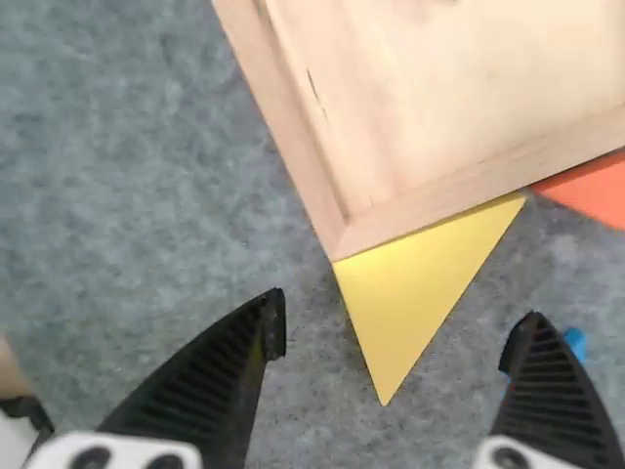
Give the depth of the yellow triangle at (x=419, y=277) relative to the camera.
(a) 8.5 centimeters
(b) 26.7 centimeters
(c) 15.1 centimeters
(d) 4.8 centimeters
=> (c)
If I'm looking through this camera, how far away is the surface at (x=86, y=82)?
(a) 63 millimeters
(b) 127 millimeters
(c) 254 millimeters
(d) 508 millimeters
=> (b)
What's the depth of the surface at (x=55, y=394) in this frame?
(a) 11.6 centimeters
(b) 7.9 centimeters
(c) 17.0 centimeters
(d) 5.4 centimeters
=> (c)
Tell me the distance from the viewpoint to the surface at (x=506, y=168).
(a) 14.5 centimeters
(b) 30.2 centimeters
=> (a)
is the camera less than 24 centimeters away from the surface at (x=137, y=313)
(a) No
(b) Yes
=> (b)
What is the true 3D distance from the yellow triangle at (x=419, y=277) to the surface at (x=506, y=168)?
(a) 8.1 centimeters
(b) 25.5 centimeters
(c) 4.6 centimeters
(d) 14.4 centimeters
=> (c)
